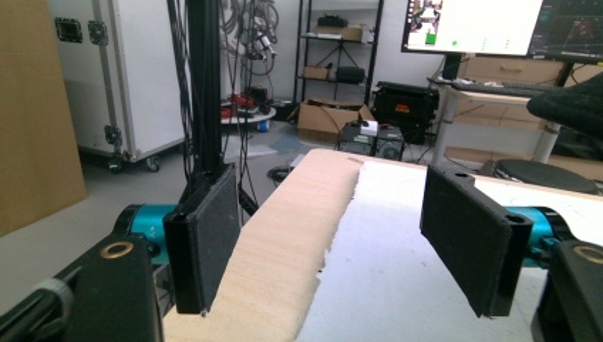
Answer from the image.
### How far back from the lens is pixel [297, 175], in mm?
429 mm

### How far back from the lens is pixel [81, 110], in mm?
1651 mm

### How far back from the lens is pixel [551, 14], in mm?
1550 mm

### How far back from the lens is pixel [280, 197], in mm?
365 mm

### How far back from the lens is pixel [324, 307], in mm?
206 mm

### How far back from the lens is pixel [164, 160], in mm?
2028 mm

